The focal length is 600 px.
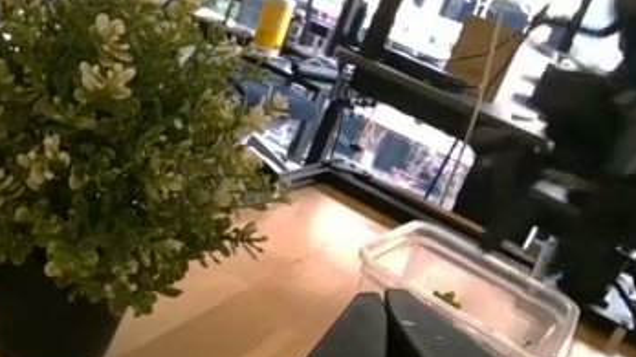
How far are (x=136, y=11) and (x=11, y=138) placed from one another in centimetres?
7.1

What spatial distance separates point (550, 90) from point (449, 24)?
103.95 inches

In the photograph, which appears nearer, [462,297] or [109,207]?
[109,207]

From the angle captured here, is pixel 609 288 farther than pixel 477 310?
Yes

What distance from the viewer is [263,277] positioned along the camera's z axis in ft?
1.647

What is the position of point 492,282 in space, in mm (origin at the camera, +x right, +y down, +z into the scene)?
(181, 109, 612)

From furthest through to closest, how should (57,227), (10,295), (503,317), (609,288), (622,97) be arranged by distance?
(609,288), (503,317), (622,97), (10,295), (57,227)

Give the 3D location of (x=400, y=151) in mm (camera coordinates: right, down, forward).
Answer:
(407, -131, 2955)

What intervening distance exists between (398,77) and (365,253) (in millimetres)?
759

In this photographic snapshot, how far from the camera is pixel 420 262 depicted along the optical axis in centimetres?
62.8

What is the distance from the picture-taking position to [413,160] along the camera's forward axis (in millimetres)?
2942

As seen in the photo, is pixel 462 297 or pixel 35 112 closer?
pixel 35 112

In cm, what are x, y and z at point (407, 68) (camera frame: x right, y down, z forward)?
(18.4, -22.4, 123.7)

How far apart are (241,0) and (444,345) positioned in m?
2.961

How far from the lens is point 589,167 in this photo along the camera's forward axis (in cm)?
45.6

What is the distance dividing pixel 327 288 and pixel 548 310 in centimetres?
21.5

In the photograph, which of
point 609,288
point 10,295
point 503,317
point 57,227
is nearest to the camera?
point 57,227

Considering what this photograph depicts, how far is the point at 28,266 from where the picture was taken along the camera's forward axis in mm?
276

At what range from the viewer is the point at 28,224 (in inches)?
8.92

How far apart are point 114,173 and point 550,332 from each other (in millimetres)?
422

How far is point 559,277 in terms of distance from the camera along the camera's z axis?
716 millimetres

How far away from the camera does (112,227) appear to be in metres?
0.245

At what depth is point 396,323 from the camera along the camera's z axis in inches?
3.43
